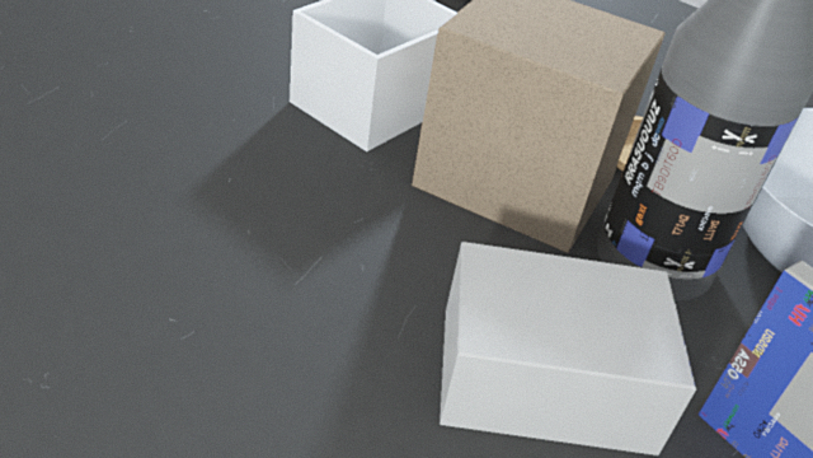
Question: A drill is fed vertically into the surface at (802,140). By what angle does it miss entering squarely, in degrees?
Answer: Approximately 73°

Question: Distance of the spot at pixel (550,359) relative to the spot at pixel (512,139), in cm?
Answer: Approximately 13.0 centimeters

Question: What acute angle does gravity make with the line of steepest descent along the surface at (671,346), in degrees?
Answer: Approximately 90°

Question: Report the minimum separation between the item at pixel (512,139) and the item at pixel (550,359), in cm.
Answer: Approximately 5.3 centimeters

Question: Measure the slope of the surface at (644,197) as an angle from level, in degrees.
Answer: Approximately 90°

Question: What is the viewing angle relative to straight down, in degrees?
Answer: Approximately 50°

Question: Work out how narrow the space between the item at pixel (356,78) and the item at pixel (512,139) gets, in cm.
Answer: Approximately 2.1 centimeters

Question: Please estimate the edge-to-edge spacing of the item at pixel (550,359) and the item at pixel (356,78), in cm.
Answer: Approximately 12.6 centimeters

